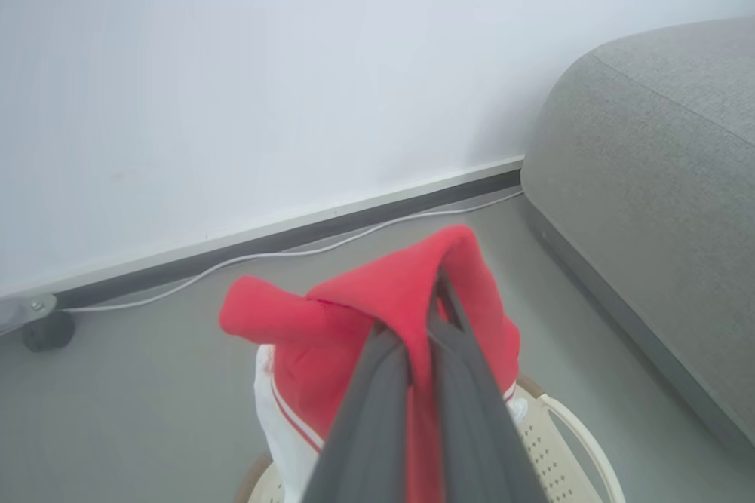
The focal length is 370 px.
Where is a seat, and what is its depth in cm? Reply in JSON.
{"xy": [735, 187], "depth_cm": 33.2}
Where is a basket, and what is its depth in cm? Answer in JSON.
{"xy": [547, 443], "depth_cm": 37.3}
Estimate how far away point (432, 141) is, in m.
0.668
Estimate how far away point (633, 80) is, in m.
0.423
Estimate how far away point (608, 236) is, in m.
0.479
